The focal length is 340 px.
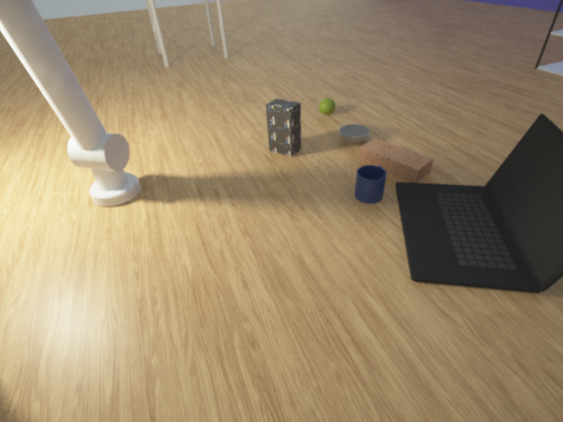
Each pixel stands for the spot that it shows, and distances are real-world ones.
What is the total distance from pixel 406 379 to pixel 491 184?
2.002ft

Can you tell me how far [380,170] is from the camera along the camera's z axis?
92.2cm

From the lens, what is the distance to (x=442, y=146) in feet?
3.744

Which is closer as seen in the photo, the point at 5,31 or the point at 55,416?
the point at 55,416

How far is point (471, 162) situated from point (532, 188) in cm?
31.7

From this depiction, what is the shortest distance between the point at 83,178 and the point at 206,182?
41.3 cm

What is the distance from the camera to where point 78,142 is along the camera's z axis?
864 mm

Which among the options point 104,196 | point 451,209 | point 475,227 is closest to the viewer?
point 475,227

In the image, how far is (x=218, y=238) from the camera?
33.11 inches

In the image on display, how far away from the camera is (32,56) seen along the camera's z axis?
69.5 centimetres

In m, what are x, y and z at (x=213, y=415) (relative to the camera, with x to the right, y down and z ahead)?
(-0.104, 0.312, 0.529)

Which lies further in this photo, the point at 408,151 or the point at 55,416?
the point at 408,151

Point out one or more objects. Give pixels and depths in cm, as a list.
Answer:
- mug (367,187): 88.7 cm
- bowl (354,133): 123.4 cm
- box (284,126): 108.3 cm

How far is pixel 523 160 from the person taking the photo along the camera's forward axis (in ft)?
2.648

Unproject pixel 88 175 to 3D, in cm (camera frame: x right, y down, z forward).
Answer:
(-62.7, -11.6, 110.9)

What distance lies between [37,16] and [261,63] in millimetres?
1525

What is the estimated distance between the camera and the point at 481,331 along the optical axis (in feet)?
2.011

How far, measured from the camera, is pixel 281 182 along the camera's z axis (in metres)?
1.019
